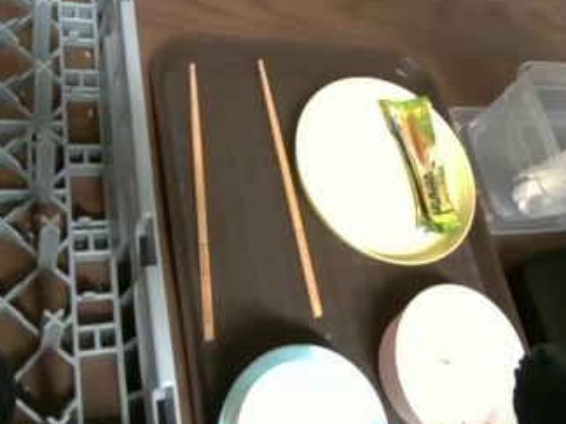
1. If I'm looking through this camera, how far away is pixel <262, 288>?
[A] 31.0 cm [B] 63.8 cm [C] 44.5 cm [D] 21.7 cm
[C] 44.5 cm
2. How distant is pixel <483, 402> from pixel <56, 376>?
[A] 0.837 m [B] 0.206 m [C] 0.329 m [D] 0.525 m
[C] 0.329 m
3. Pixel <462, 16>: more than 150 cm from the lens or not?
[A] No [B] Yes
[A] No
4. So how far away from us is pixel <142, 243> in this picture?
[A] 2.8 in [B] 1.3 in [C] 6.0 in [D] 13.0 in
[D] 13.0 in
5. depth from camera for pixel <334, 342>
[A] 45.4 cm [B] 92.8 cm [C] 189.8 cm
[A] 45.4 cm
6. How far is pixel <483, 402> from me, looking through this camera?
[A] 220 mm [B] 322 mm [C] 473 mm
[C] 473 mm
